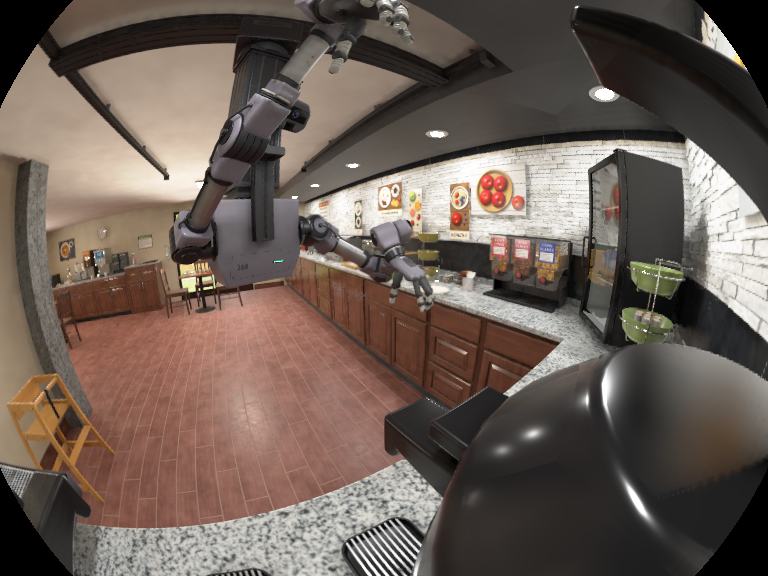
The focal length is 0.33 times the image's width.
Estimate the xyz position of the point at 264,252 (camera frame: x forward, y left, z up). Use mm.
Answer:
(706, 359, 107)

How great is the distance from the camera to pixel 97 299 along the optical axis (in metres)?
3.00

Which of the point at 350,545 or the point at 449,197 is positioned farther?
the point at 449,197

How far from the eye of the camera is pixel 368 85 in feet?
3.92

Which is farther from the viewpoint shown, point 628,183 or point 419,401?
point 628,183

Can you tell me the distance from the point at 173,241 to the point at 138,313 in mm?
5789

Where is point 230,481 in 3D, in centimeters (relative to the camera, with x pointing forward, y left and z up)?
(102.6, 92.3, -116.3)

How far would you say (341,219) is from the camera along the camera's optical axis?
167.29 inches

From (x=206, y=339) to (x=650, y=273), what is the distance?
4.14 m

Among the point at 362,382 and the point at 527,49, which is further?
the point at 362,382

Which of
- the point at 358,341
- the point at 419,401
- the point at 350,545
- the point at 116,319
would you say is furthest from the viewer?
the point at 116,319

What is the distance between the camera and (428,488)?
36.9cm

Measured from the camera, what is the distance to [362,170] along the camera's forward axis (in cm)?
295.8

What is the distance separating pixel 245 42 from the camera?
47.4cm

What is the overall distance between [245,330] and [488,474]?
3901mm

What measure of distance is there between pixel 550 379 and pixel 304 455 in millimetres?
1750

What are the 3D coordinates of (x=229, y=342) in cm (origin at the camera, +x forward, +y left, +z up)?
(290.1, 204.1, -72.0)

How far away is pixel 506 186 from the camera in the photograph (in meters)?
1.69

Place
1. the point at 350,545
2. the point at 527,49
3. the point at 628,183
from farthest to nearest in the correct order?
the point at 628,183
the point at 527,49
the point at 350,545

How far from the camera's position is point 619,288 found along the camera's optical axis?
736 millimetres

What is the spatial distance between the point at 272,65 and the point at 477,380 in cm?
188.0

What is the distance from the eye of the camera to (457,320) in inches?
61.09

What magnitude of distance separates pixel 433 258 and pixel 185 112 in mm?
2296
